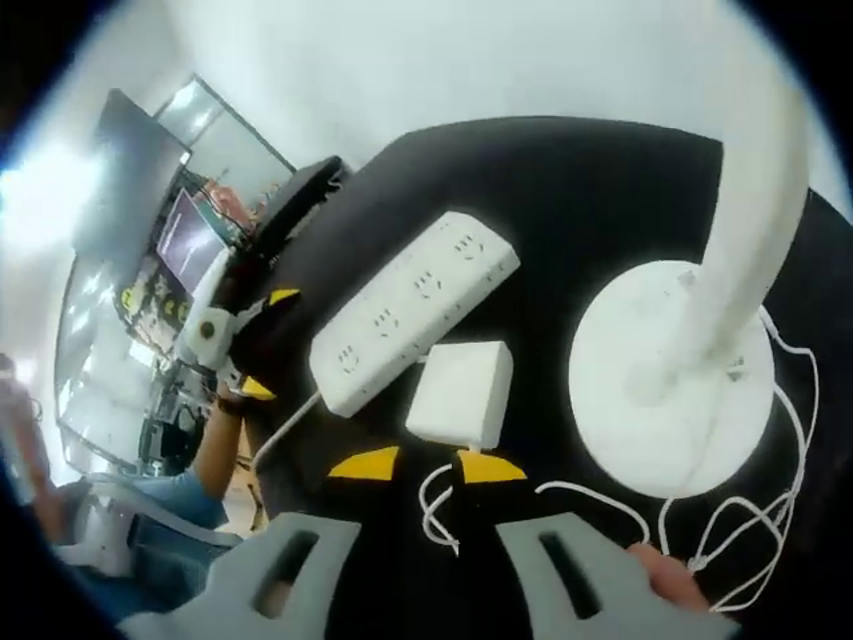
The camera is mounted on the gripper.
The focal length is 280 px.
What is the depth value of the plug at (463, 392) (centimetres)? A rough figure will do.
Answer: 15 centimetres.
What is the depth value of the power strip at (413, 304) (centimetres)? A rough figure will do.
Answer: 22 centimetres.
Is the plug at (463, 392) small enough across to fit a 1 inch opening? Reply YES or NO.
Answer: NO.
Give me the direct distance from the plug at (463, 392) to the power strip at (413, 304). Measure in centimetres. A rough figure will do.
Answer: 9 centimetres.
